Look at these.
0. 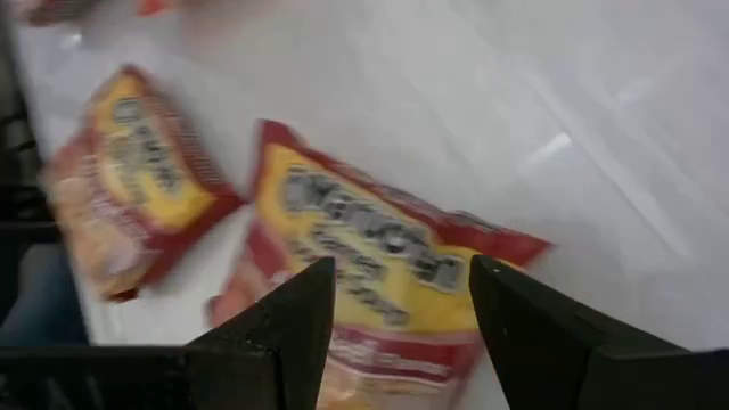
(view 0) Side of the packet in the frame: left.
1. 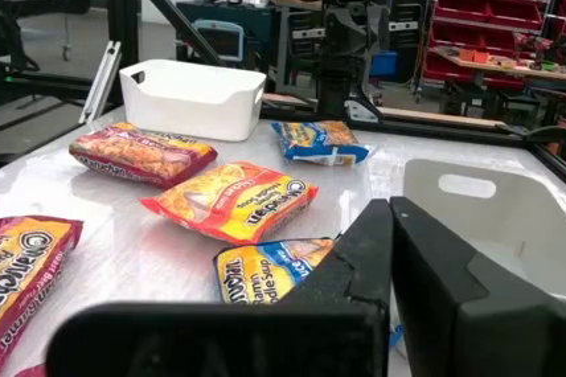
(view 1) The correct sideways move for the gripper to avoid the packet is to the right.
